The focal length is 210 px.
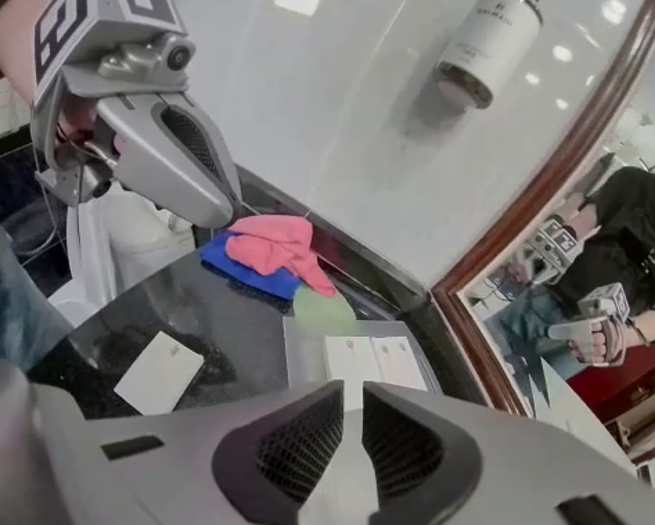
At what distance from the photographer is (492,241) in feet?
0.673

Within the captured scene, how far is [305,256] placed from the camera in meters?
0.319

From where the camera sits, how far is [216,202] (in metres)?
0.115

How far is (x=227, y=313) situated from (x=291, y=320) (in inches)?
3.53

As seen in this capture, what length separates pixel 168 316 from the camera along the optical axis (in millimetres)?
230

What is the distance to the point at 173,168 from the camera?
9.8cm

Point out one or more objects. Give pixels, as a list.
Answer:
- white packet (333, 497)

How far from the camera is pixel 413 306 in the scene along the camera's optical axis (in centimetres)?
31.7

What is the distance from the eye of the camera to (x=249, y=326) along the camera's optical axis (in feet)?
0.864

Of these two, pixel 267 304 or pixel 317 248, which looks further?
pixel 317 248

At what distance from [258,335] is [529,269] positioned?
0.338m

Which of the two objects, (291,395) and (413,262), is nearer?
(291,395)

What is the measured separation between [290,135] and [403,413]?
13.71 inches

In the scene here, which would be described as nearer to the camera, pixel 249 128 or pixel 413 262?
pixel 413 262

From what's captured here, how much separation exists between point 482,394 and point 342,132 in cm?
37.8

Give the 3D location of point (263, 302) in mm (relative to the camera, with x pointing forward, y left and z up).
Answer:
(297, 93, -57)

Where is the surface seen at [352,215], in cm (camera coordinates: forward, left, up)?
(30.5, -3.6, 7.0)

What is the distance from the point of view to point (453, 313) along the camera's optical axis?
246mm
